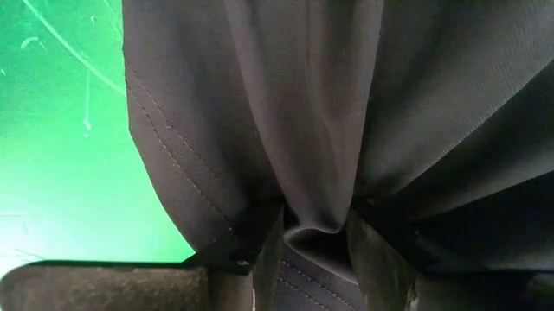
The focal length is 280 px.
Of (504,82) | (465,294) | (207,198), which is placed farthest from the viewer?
(207,198)

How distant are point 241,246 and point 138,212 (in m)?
0.076

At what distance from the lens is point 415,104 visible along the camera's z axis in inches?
3.36

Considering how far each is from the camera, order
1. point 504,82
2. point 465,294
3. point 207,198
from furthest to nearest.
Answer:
point 207,198 → point 504,82 → point 465,294

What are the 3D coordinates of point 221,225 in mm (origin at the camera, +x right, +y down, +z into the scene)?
(-24, 28, 117)

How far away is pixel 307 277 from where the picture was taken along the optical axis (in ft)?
0.388

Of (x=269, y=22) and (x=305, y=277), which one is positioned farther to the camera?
(x=305, y=277)

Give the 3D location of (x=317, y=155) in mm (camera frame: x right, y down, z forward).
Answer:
(13, -1, 96)

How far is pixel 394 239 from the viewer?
69 millimetres

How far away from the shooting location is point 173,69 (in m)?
0.091

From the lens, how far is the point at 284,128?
0.094 m

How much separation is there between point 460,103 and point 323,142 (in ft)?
0.139

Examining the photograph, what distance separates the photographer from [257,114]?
0.305ft

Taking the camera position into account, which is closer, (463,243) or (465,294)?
(465,294)

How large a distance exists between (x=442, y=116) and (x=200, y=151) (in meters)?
0.082

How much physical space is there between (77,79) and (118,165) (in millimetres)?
34

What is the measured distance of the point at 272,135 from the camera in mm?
95

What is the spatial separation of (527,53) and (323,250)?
90mm

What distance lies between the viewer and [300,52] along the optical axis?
0.084 m

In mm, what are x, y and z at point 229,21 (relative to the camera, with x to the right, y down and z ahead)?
(-15, -40, 82)

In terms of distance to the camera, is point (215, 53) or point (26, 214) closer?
point (215, 53)

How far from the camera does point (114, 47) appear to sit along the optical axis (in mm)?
89

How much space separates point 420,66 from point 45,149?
0.457 ft
